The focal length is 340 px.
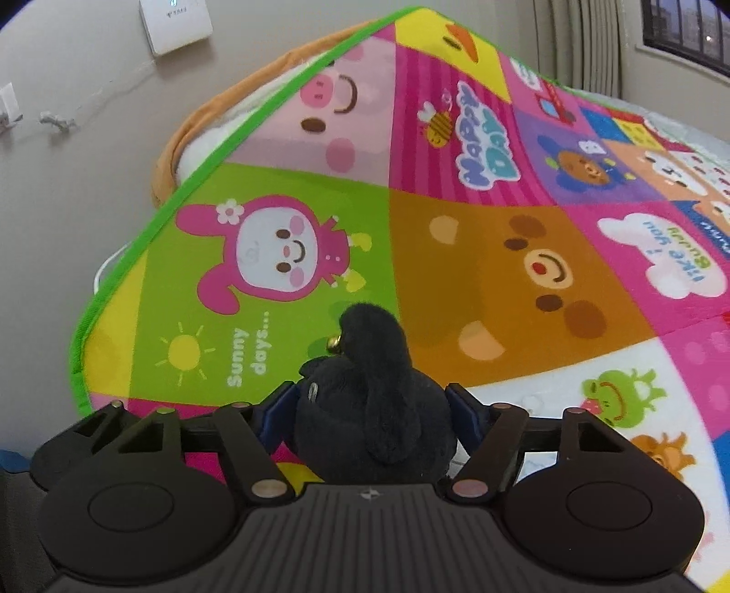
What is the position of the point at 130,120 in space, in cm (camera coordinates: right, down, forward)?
(-49.8, -38.6, 49.2)

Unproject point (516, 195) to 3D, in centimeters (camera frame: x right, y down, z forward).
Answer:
(16.0, -12.3, 33.8)

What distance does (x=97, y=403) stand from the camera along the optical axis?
173mm

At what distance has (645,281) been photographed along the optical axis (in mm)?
235

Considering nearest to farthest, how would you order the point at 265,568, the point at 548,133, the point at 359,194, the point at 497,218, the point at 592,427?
the point at 265,568 → the point at 592,427 → the point at 359,194 → the point at 497,218 → the point at 548,133

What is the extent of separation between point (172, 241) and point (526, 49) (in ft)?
6.311

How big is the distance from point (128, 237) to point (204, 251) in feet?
2.009

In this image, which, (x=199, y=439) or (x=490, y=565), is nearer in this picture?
(x=490, y=565)

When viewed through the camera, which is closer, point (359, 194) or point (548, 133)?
point (359, 194)

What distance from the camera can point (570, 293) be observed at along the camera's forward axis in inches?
9.68

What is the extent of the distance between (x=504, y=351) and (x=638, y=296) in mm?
143

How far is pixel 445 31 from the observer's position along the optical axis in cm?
34.5

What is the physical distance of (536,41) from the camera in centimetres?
126.5

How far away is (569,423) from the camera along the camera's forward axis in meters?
0.076

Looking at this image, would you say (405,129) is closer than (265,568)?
No

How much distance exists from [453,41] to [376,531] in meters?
0.511

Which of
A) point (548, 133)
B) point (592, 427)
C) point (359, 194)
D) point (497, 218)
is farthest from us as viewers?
point (548, 133)

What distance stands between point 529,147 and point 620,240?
0.187m

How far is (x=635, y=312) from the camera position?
0.218m

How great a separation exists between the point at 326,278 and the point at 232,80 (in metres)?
0.643

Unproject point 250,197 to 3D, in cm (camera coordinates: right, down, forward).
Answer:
(-9.2, -8.4, 24.1)

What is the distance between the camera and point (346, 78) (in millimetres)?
275

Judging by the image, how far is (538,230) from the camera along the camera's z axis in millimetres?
303
